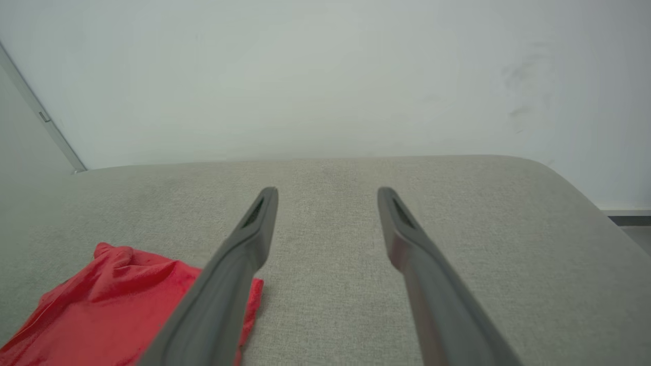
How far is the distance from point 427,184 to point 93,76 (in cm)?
95.0

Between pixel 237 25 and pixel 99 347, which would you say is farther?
pixel 237 25

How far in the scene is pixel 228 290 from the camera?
65 millimetres

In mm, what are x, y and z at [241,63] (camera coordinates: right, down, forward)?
(-212, -299, 618)

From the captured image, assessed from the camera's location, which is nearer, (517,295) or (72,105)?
(517,295)

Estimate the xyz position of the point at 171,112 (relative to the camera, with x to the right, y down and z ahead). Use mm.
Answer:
(-454, -210, 725)

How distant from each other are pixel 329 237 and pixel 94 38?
33.07 inches

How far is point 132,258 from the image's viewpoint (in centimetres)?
27.8

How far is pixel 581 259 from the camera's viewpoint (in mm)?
266

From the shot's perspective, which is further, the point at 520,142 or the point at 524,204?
the point at 520,142

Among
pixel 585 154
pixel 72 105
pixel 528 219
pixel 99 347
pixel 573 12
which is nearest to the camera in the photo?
pixel 99 347

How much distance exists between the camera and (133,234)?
0.359 m

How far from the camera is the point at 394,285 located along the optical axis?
258 millimetres

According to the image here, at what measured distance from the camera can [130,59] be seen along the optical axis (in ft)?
2.143

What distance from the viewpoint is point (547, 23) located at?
48.2 cm

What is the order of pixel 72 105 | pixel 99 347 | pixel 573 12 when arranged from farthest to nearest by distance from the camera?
pixel 72 105 > pixel 573 12 > pixel 99 347

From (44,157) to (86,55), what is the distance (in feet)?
1.366

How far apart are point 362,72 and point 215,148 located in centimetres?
48.8

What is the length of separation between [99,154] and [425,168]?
1.085m

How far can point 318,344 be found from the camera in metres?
0.222

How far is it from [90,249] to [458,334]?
1.537 ft

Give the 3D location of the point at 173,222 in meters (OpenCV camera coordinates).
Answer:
(-0.229, 0.059, 0.372)

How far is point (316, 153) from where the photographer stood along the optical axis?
72.2 cm
